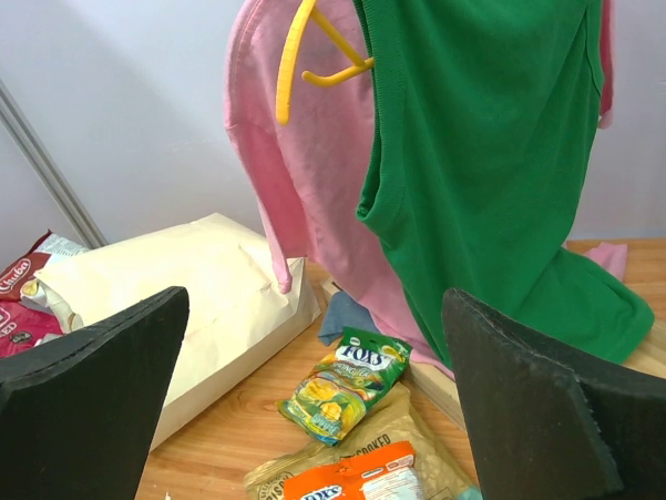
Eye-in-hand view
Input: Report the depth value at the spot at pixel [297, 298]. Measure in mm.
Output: 620
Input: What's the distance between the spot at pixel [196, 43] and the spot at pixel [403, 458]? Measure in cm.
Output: 64.7
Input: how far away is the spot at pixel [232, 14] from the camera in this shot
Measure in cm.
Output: 62.5
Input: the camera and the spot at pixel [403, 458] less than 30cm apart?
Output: No
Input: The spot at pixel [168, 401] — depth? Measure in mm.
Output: 509
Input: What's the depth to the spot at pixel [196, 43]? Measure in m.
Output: 0.667
